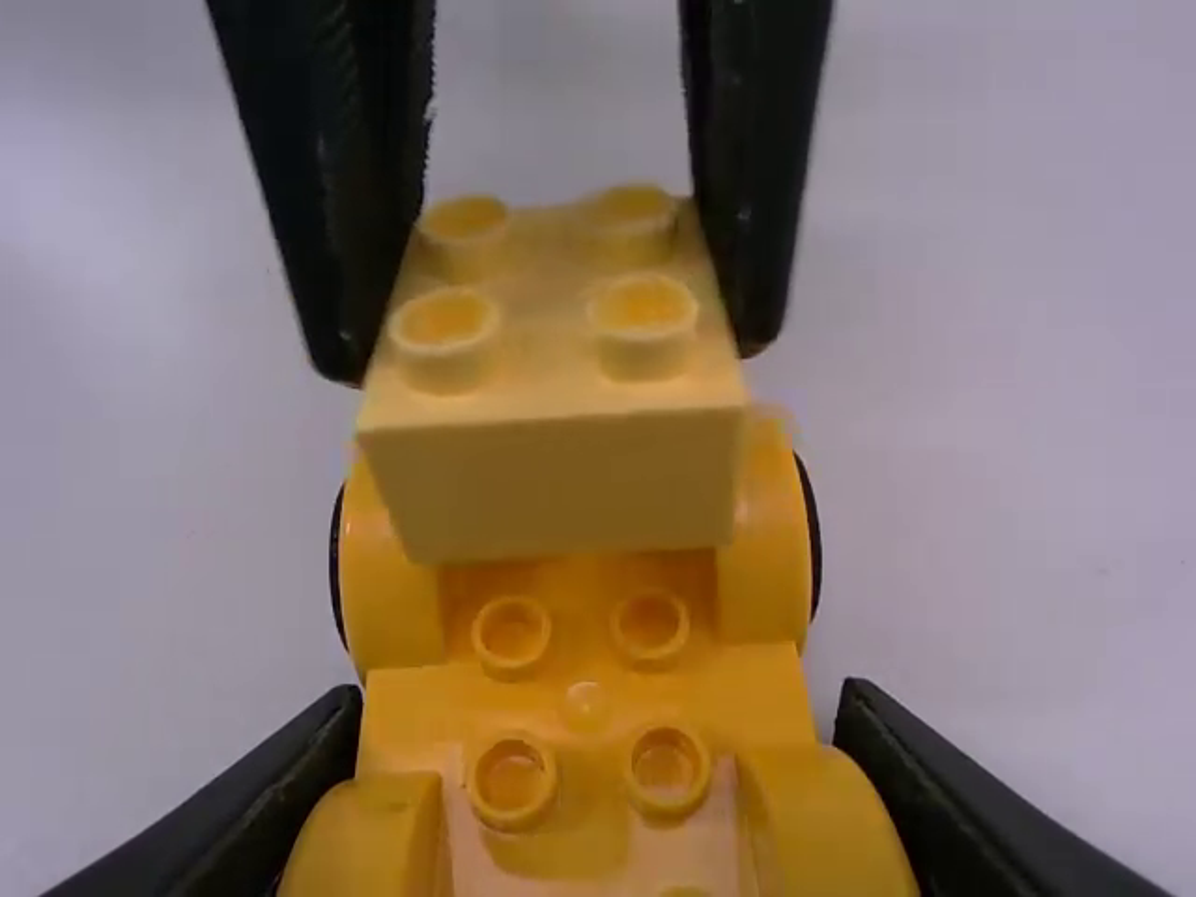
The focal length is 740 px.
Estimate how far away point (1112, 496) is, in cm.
12.8
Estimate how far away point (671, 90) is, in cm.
21.2
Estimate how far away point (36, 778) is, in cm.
9.9
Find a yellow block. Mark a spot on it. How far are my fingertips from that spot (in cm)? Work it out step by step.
Where the fingertips would meet: pixel (605, 726), depth ≈ 9.5 cm
Yellow block: pixel (554, 402), depth ≈ 6.0 cm
Forward = object depth − fingertip depth = 6.0 − 9.5 = -3.5 cm
Right of the fingertips ≈ -0.4 cm
Down from the fingertips ≈ -3.9 cm
Distance = √(forward² + right² + down²) = √((-3.5)² + (-0.4)² + (-3.9)²) = 5.3 cm
